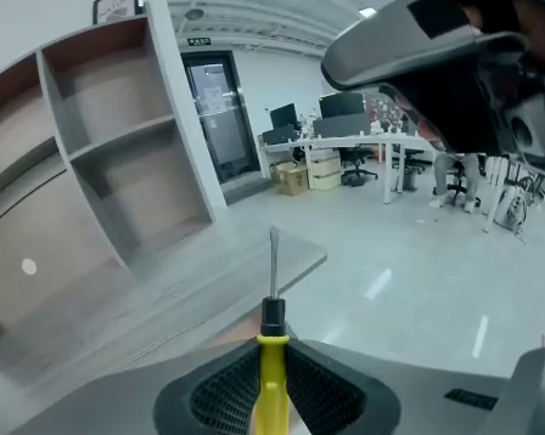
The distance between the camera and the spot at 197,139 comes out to 0.55 m.
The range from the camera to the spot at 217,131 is 3.39 m.
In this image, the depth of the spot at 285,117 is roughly 3.10 m.
